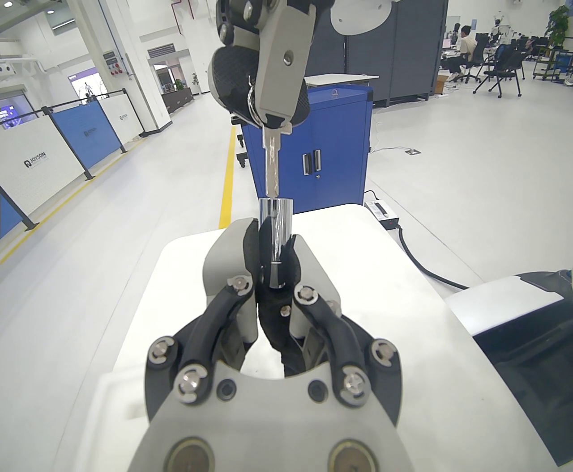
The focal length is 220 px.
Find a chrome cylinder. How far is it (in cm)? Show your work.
Pixel: (275, 221)
Edges: (276, 198), (276, 288)
Span in pixels = 288 - 198 = 90 px
Physical span ~ 5.0 cm
Distance = focal length * physical span / span in pixels = 220 * 5.0 / 90 = 12.2 cm
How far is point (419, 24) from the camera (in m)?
3.119
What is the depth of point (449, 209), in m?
1.487
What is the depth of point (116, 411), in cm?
28.1
